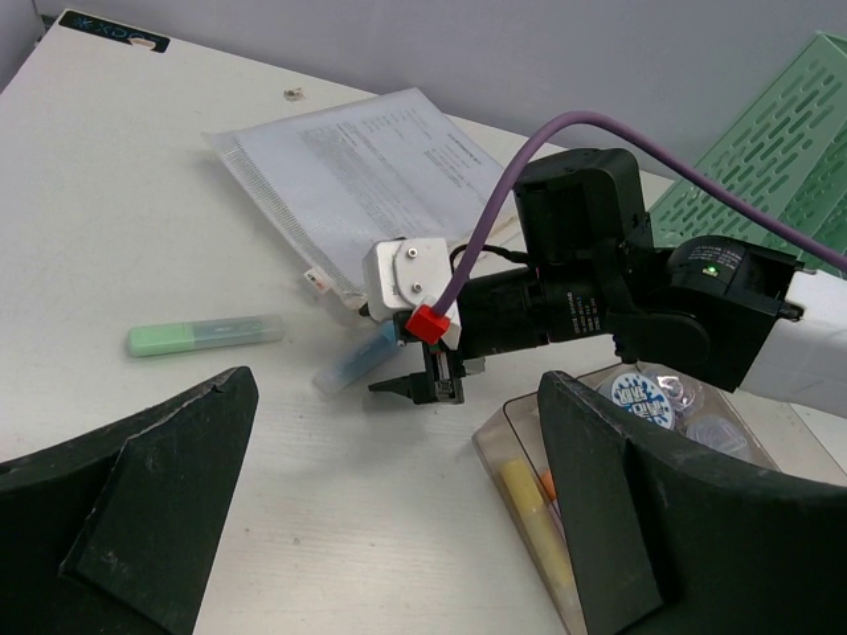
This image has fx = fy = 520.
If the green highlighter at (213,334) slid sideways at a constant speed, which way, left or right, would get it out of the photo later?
Right
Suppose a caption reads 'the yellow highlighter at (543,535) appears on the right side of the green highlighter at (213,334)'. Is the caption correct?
Yes
